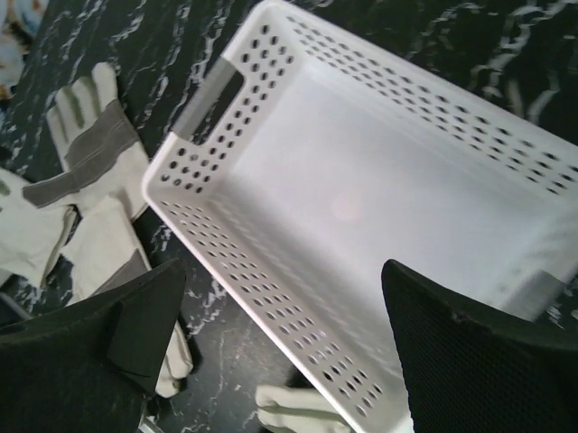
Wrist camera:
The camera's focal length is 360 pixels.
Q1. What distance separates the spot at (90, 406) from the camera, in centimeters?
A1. roughly 7.8 centimeters

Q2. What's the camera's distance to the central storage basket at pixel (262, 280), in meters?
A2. roughly 0.317 meters

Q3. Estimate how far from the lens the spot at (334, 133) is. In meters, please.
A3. roughly 0.342 meters

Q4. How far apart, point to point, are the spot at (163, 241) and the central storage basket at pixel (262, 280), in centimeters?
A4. roughly 16.3 centimeters

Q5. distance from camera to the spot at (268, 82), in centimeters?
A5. roughly 34.7 centimeters

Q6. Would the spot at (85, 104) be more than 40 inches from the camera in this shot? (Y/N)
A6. N

